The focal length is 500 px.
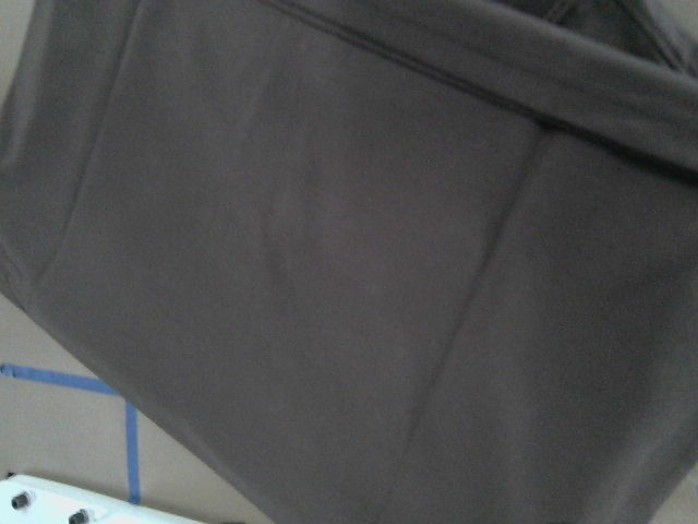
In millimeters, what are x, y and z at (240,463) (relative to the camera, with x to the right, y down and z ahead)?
(-69, 127, 315)

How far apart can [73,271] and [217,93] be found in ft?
0.544

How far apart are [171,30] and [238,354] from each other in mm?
205

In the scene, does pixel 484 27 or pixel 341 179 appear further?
pixel 341 179

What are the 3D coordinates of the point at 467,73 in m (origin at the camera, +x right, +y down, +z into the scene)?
(0.058, -0.093, 0.251)

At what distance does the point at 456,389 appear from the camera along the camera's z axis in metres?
0.261

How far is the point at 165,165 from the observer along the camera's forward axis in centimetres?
32.1

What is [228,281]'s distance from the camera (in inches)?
12.14

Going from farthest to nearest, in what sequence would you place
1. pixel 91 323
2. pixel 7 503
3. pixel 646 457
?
pixel 7 503, pixel 91 323, pixel 646 457

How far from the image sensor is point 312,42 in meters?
0.280

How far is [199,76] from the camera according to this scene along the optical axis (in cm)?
30.8

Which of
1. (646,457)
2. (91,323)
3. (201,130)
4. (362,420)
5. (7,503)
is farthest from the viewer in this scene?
(7,503)

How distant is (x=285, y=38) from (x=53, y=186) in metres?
0.201

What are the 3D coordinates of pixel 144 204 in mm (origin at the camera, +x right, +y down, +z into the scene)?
(-134, -36, 329)

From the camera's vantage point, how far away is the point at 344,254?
280 millimetres

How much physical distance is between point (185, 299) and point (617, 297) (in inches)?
9.63

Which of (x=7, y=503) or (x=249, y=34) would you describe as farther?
(x=7, y=503)

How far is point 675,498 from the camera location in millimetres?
232

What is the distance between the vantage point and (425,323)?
265mm

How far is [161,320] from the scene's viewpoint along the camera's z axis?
1.079 feet

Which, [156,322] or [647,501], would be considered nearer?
[647,501]

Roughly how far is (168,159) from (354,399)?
188mm

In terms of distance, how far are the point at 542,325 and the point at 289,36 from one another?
0.678ft
